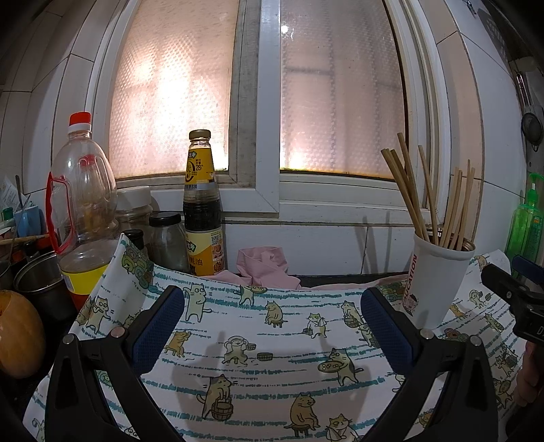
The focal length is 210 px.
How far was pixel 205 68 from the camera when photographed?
0.306 metres

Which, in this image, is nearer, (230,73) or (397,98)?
(230,73)

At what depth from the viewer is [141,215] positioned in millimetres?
287

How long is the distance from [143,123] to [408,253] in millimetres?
607

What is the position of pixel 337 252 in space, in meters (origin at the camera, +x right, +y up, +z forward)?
(0.117, -0.044, 0.354)

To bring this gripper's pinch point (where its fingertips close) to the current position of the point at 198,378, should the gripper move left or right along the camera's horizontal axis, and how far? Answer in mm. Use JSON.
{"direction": "left", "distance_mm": 70}

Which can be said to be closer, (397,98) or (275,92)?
(275,92)

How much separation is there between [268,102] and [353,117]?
0.202 metres

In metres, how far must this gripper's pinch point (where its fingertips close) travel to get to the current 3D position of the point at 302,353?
0.124

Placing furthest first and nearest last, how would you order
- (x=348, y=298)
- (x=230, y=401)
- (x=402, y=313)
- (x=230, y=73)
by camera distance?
(x=230, y=73)
(x=348, y=298)
(x=230, y=401)
(x=402, y=313)

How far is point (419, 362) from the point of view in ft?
0.151

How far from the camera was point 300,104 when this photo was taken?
1.235 ft

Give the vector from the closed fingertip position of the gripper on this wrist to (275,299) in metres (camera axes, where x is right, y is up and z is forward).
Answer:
(0.007, -0.065, 0.147)

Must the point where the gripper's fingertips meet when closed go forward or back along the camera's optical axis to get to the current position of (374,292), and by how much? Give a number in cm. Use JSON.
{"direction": "back", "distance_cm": 3.8}

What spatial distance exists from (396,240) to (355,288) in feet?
0.435

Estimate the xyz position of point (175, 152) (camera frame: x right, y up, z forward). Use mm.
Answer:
(-188, 148, 364)

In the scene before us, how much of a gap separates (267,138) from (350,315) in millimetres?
289

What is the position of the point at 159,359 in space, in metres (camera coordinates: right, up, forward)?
(-0.116, -0.139, 0.164)

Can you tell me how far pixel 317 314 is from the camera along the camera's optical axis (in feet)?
0.837

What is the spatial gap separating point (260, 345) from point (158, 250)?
20.8 cm

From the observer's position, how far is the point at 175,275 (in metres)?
0.246

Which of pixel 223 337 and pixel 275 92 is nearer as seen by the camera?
pixel 223 337

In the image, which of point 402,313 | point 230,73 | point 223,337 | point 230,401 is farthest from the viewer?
point 230,73

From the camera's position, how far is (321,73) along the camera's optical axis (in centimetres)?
35.1

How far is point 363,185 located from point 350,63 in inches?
11.40

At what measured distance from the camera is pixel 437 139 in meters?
0.310

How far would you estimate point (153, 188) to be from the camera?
35.7 centimetres
